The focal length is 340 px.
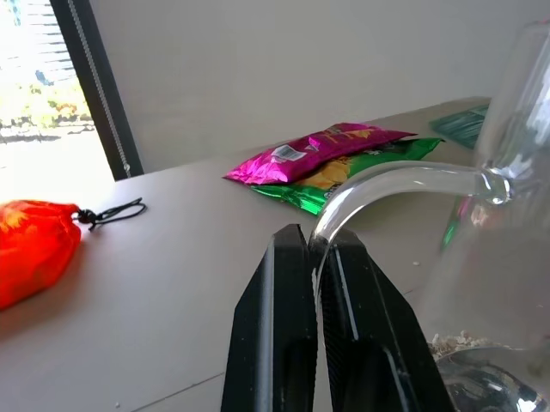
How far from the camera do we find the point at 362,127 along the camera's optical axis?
49.6 centimetres

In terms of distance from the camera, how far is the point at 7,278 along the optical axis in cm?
26.1

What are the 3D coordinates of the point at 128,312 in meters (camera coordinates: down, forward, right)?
(0.079, 0.251, -0.111)

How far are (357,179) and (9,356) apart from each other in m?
0.268

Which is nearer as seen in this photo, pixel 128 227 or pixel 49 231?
pixel 49 231

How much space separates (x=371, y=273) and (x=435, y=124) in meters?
0.555

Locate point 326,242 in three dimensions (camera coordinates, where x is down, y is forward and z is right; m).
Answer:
(0.008, 0.079, 0.012)

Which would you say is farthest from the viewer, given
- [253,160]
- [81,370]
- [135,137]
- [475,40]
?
[475,40]

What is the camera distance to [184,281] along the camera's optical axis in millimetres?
275

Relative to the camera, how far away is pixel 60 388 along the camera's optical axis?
19.8cm

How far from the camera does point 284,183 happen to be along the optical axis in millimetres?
376

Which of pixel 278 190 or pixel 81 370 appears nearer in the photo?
pixel 81 370

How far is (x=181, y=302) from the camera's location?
0.827 ft

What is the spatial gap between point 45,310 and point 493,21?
1.025m

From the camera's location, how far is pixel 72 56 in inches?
23.70

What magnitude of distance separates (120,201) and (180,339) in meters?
0.286

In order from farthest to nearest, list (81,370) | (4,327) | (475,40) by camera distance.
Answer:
(475,40)
(4,327)
(81,370)

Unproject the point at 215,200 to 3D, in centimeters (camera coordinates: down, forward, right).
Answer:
(-0.8, 41.2, -7.4)

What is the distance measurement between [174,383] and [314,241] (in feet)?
0.520

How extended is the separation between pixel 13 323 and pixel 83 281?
0.056 metres

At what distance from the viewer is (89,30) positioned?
57.6cm

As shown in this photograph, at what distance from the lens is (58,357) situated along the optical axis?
0.219 metres
